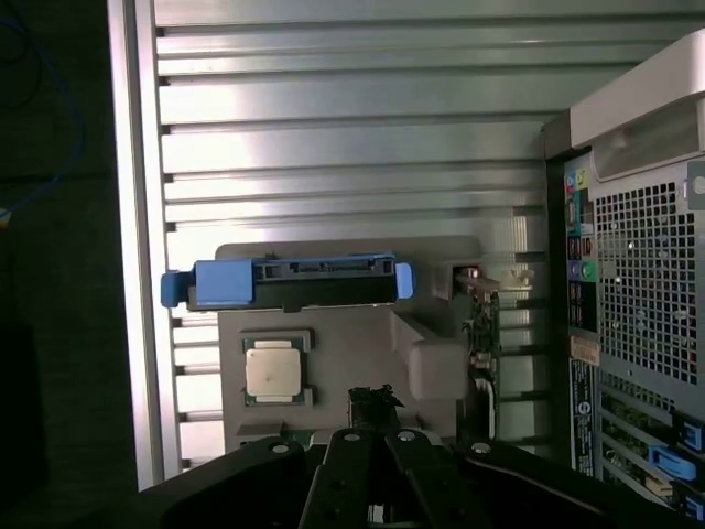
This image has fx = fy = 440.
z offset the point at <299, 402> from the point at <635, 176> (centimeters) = 8.4
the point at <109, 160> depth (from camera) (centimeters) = 120.8
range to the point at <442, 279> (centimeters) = 33.8
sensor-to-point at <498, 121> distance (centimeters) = 36.5
